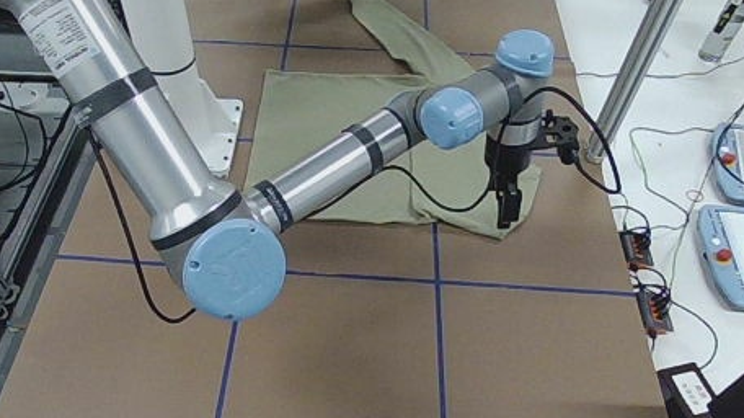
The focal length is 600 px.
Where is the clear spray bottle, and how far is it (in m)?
(725, 25), 1.771 m
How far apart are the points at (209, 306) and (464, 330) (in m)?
0.657
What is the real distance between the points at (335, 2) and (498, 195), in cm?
118.2
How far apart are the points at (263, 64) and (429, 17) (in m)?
0.544
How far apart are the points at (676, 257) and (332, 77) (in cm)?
96.7
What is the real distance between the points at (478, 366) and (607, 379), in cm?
23.6
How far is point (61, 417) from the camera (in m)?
1.069
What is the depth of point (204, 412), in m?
1.078
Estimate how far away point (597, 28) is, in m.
1.963
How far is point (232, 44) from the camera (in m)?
1.719
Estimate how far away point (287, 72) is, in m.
1.639
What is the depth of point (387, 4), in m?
1.848
